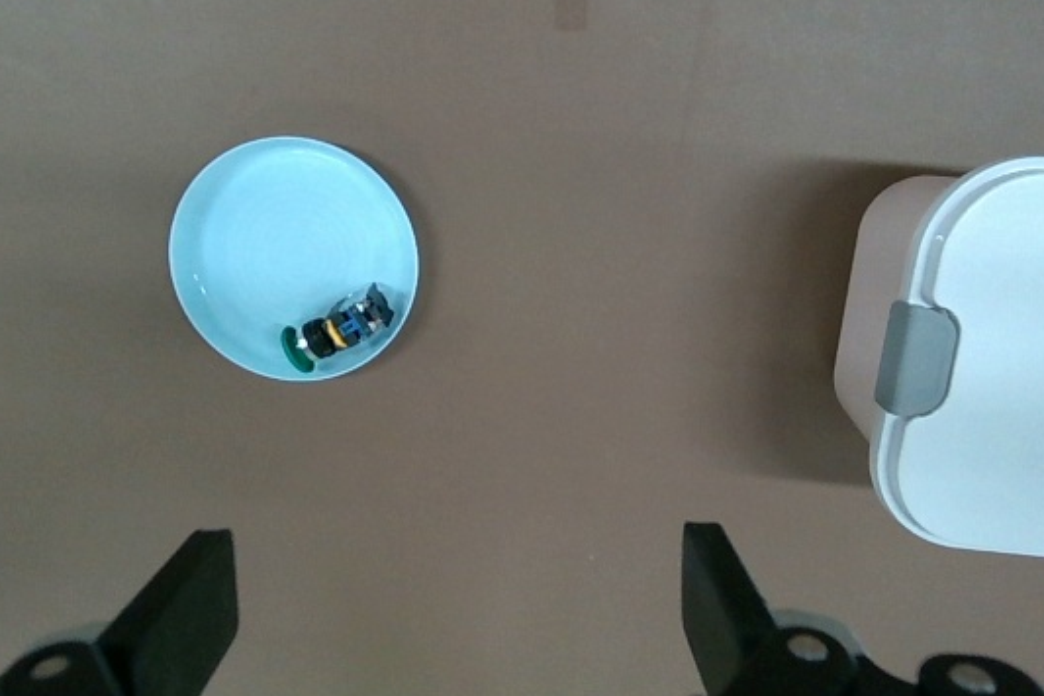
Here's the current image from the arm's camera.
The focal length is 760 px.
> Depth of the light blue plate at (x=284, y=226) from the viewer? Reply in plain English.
It's 57.0 centimetres away.
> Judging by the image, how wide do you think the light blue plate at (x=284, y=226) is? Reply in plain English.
Approximately 18.5 centimetres.
